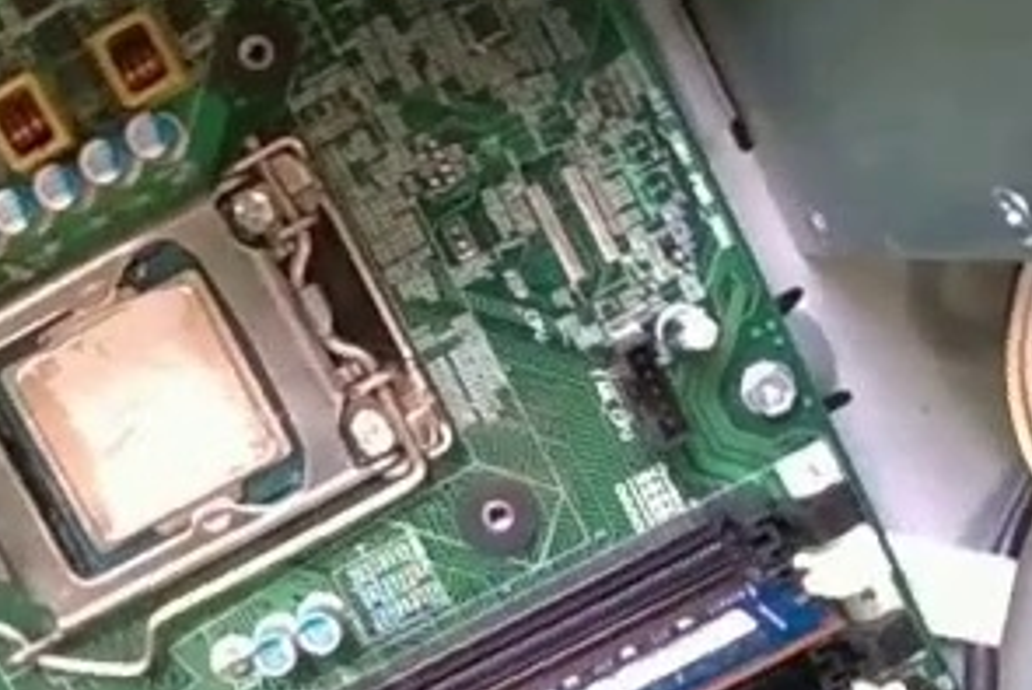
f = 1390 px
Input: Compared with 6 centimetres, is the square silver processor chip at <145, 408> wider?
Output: nope
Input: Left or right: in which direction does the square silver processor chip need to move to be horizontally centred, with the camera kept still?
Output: right
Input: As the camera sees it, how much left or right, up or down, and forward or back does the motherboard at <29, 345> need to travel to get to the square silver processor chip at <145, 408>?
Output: right by 1.6 centimetres, down by 0.9 centimetres, forward by 0.1 centimetres
